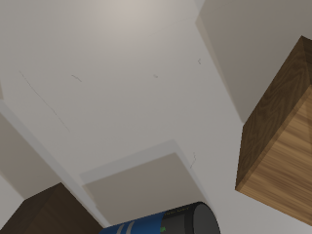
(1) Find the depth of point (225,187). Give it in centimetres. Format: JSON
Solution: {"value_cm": 15.5}
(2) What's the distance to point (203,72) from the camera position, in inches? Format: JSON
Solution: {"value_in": 5.2}
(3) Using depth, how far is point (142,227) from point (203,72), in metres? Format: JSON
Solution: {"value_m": 0.069}
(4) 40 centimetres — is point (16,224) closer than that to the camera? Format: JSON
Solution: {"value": true}
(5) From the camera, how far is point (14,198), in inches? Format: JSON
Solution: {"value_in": 7.6}
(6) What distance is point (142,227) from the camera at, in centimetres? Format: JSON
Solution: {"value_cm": 15.7}
